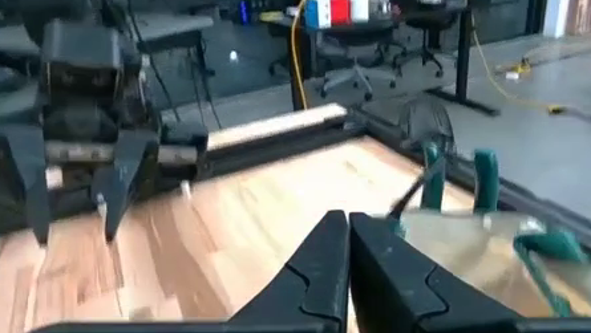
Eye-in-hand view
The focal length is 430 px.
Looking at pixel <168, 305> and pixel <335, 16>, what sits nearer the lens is pixel <168, 305>.
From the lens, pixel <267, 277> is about 42.8 cm away.
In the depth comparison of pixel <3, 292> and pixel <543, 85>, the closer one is pixel <3, 292>.
